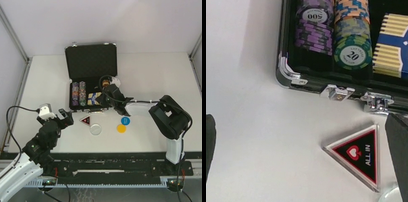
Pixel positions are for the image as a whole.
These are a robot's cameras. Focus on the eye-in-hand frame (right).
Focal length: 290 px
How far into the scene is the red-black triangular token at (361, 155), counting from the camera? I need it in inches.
11.6 inches

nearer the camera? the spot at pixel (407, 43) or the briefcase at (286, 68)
the briefcase at (286, 68)

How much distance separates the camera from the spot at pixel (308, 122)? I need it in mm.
292 millimeters

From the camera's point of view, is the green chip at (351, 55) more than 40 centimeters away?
no

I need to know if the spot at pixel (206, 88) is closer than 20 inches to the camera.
yes

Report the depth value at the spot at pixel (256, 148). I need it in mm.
265 millimeters

